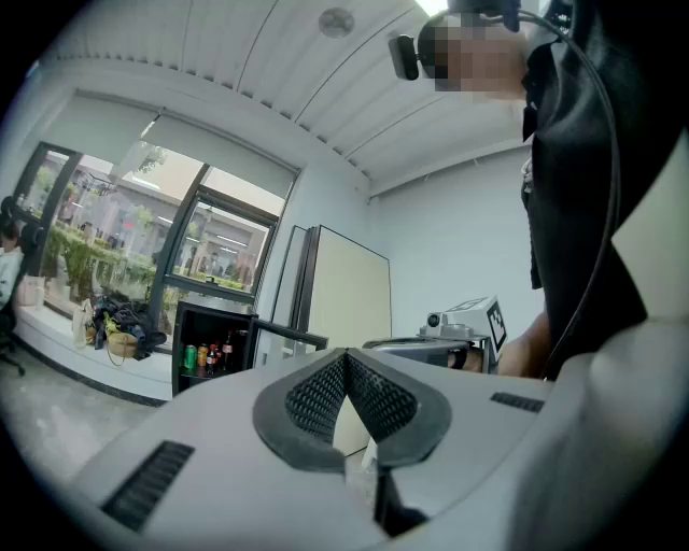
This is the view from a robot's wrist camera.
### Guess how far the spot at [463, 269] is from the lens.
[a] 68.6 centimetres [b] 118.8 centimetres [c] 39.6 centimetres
[b]

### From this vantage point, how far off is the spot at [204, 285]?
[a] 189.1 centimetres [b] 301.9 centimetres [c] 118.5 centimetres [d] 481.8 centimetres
[c]

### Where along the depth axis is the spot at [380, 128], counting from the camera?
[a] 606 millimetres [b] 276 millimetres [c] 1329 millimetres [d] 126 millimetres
[c]

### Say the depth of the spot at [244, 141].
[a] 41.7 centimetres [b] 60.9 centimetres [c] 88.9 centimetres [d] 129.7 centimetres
[d]

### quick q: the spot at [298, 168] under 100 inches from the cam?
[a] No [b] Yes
[b]

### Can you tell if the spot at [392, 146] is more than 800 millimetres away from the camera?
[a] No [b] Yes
[b]

